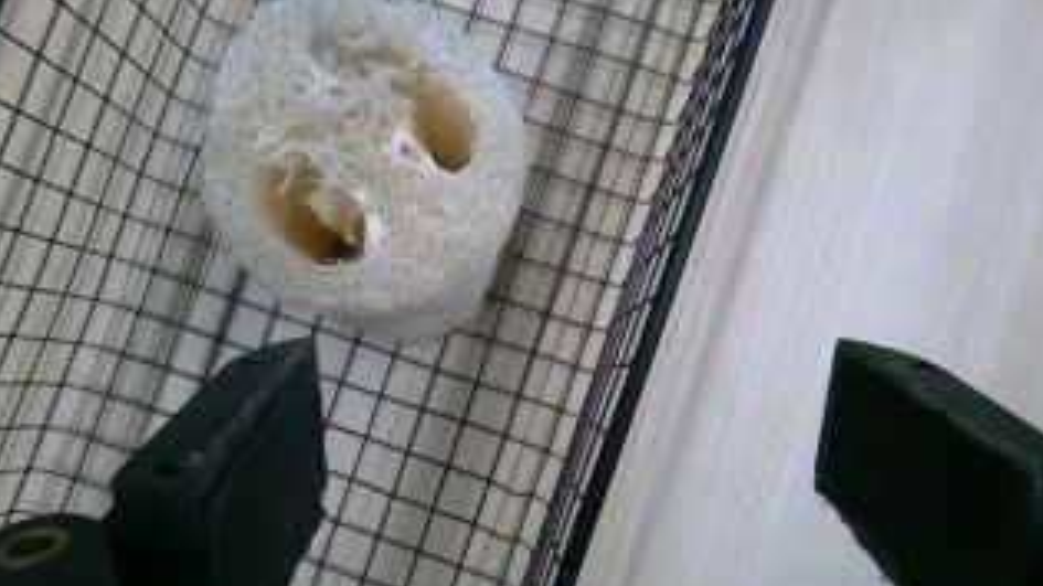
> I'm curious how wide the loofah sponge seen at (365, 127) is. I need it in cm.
Somewhere near 5.9 centimetres.
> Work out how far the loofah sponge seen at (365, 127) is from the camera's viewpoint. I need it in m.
The camera is 0.135 metres from the loofah sponge seen at (365, 127).
